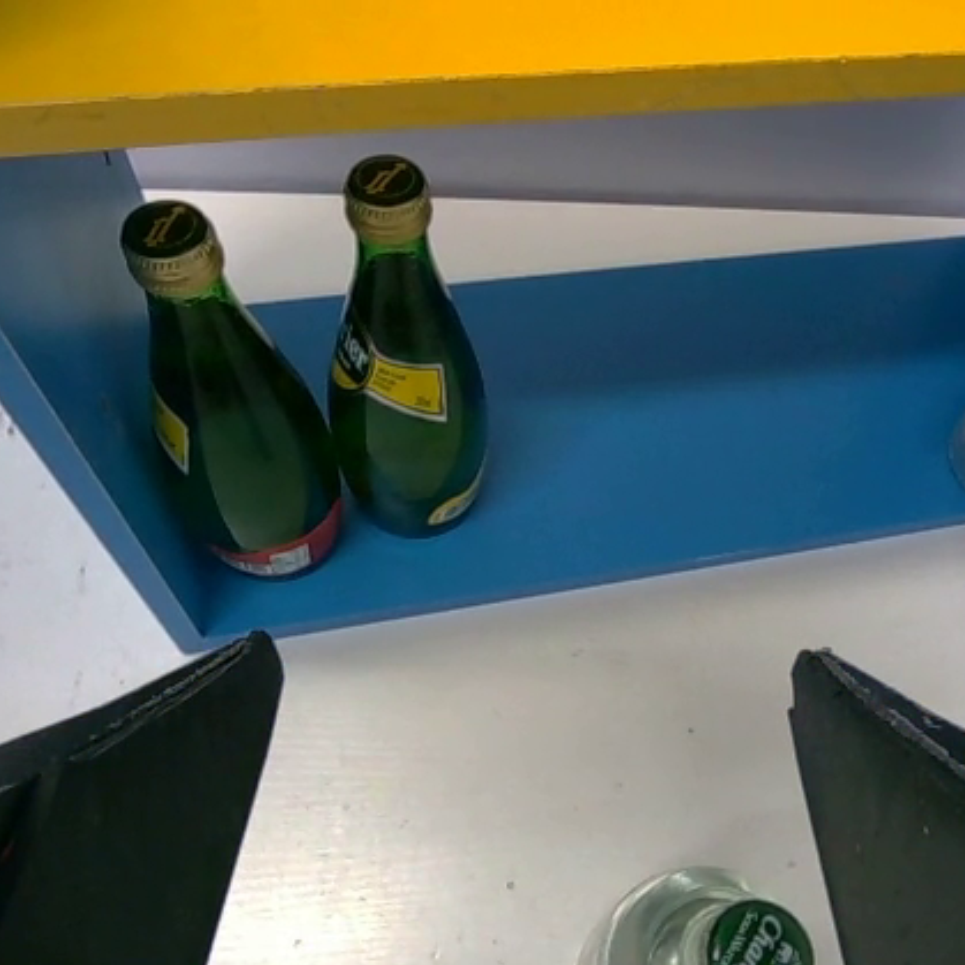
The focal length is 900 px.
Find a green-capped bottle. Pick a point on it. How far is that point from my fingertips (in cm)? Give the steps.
Where the fingertips would meet: at (531, 666), depth ≈ 14.9 cm
Green-capped bottle: at (404, 390), depth ≈ 35.7 cm
Forward = object depth - fingertip depth = 35.7 - 14.9 = 20.8 cm
Right of the fingertips ≈ -5.9 cm
Down from the fingertips ≈ -8.4 cm
Total distance = sqrt(forward^2 + right^2 + down^2) = sqrt(20.8^2 + (-5.9)^2 + (-8.4)^2) = 23.2 cm
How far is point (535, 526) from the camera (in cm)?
45.0
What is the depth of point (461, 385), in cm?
37.4
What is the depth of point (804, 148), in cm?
55.8
